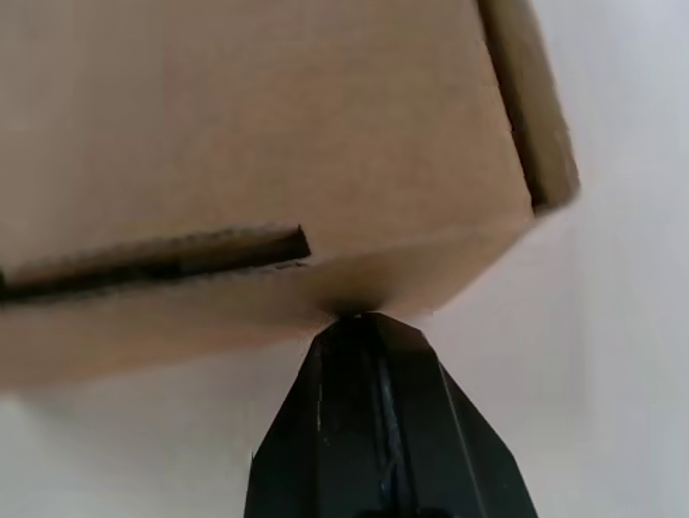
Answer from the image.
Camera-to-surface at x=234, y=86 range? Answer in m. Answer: 0.066 m
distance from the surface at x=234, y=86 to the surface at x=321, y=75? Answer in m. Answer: 0.010 m
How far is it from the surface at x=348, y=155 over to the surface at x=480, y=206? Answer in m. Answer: 0.016 m
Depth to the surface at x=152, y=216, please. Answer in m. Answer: 0.061 m
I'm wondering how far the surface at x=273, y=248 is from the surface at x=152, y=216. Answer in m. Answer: 0.014 m
